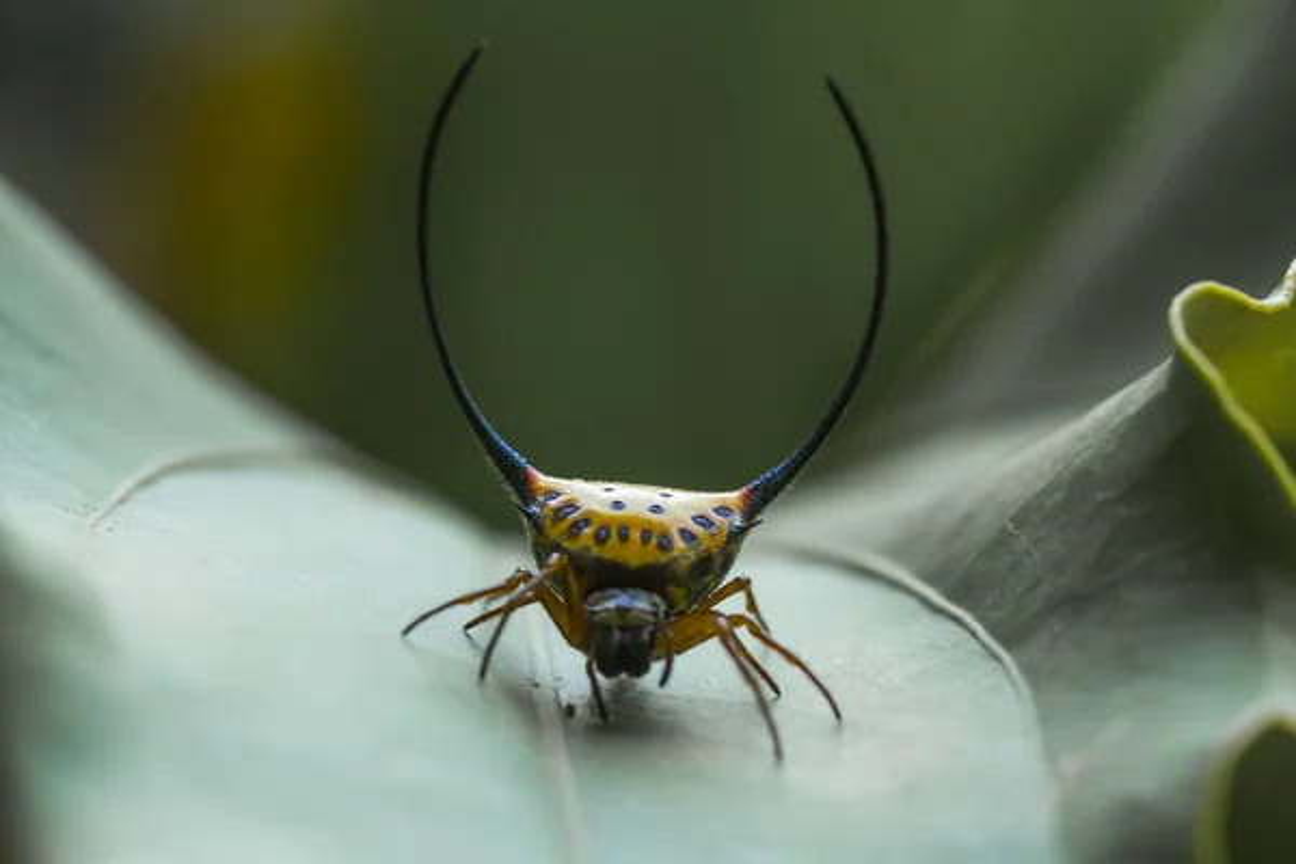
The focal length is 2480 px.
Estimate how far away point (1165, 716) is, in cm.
7.5
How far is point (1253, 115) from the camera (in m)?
0.131
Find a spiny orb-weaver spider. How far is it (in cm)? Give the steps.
Pixel: (636, 532)
Edges: (480, 46), (662, 681)
Size in the image = sqrt((662 - 480)^2 + (681 - 46)^2) = 661 px
True size ≈ 2.4 cm
Depth = focal length * true size / size in the image = 2480 * 2.4 / 661 = 9.0 cm
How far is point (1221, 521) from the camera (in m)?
0.079
